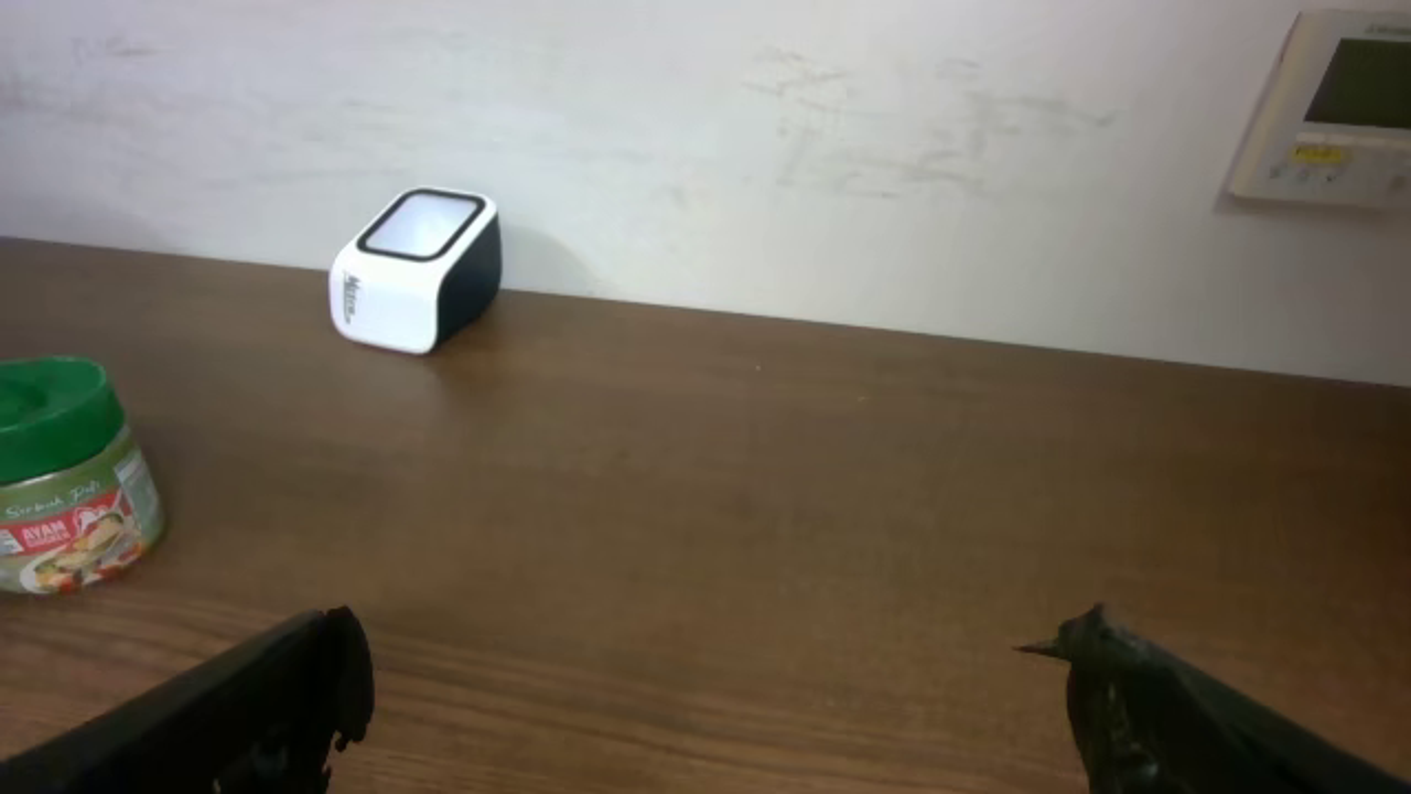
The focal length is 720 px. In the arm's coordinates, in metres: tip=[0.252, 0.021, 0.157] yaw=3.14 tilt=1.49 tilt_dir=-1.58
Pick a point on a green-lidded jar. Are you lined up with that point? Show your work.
Green-lidded jar: pixel (80, 506)
Where the gripper would land if lowered straight down: below the image
Offset right in the image ≈ -0.252 m
Offset up in the image ≈ 0.168 m
Image right, in the arm's axes = (cos(yaw), sin(yaw)) = (cos(3.14), sin(3.14)) = (-1.000, 0.002)
Image up, in the arm's axes = (-sin(yaw), cos(yaw)) = (-0.002, -1.000)
Move = offset right × image right + offset up × image up = -0.252 × (-1.000, 0.002) + 0.168 × (-0.002, -1.000) = (0.252, -0.169) m
New position = tip + move = (0.252, 0.021) + (0.252, -0.169) = (0.504, -0.148) m
Distance to move = √(0.252² + (-0.169)²) = 0.303 m
Lined up (within 0.02 m)? 0.303 ≥ 0.02, so no
